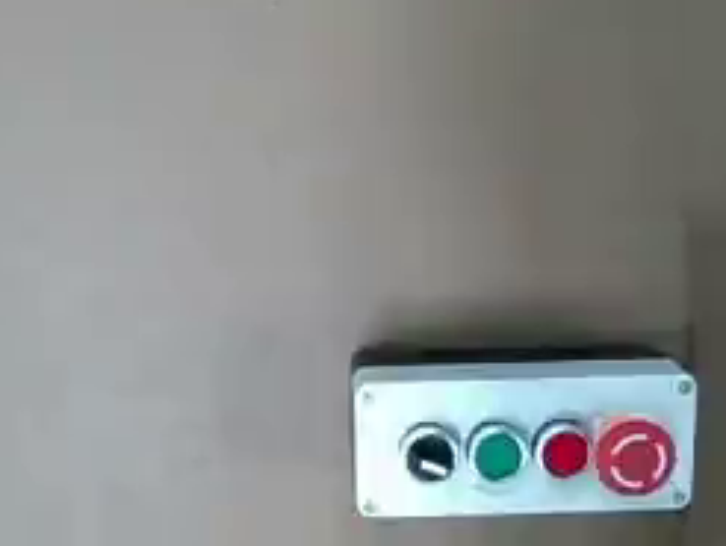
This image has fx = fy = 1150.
sensor-to-control box distance = 0.565 m.
physical length of the control box = 0.169 m.
required jaw opening for the control box = 0.077 m.
